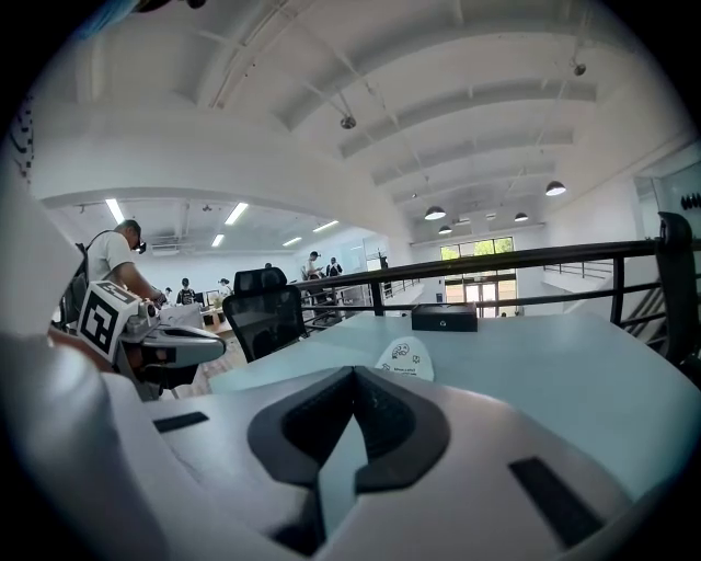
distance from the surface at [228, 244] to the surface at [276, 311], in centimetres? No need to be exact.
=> I'd say 508 centimeters.
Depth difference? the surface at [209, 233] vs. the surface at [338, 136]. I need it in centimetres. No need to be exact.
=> 134 centimeters farther.
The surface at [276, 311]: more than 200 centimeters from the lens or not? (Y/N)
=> N
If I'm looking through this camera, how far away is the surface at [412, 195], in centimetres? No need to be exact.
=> It's 496 centimeters away.
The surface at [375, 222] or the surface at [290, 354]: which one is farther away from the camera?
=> The surface at [375, 222] is the farther one.
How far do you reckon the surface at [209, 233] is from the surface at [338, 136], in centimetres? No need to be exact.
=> ~457 centimeters
